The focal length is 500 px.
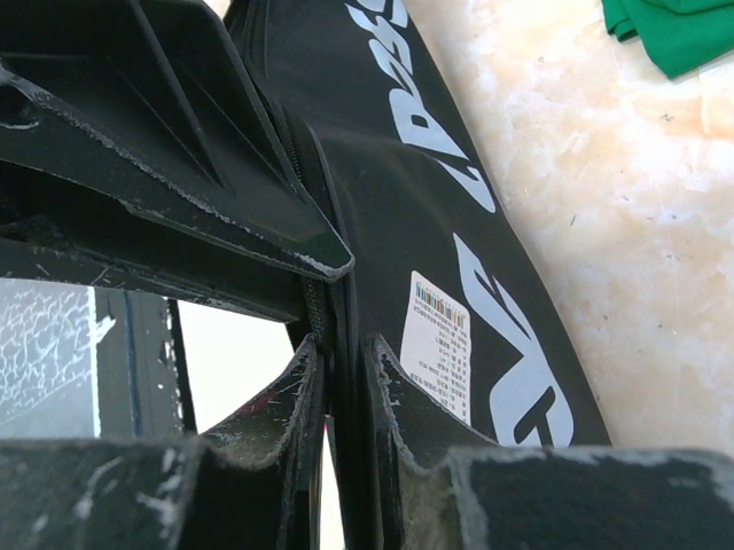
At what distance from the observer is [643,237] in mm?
300

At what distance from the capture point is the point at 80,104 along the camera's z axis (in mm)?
103

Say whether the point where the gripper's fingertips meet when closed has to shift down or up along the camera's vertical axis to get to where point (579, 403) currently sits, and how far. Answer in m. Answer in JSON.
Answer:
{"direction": "down", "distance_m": 0.047}

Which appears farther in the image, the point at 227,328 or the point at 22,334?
the point at 22,334

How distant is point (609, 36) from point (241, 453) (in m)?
0.383

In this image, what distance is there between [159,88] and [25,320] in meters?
0.671

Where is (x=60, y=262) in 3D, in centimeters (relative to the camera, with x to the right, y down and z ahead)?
(-7.0, -0.3, 11.1)

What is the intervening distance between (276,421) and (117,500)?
54mm

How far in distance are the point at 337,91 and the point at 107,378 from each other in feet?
1.450

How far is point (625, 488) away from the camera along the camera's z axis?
0.032 meters

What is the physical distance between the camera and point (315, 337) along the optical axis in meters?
0.135

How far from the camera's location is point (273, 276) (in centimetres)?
13.6

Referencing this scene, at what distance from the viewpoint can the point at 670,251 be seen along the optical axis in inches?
11.46

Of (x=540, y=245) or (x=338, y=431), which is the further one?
(x=540, y=245)

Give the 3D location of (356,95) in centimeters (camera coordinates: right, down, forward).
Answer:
(-0.5, -8.6, 23.7)

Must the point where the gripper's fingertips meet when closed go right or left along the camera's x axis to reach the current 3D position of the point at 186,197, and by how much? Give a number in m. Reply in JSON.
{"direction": "left", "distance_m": 0.034}

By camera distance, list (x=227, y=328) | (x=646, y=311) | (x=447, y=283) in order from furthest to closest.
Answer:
(x=227, y=328) → (x=646, y=311) → (x=447, y=283)

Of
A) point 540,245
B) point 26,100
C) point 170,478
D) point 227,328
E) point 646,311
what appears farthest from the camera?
point 227,328

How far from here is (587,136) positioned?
334 mm

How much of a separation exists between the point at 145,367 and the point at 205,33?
0.446 metres

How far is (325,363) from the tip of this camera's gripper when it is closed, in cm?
2.1

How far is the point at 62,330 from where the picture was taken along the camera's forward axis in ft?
1.942

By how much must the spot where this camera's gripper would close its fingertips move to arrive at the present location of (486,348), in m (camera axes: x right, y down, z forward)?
(0.054, 0.008, 0.052)

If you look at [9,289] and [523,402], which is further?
[9,289]

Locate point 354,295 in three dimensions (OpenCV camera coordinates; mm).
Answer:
(-3, 6, 144)

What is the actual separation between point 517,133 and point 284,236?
0.288 m

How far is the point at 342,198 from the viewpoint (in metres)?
0.167
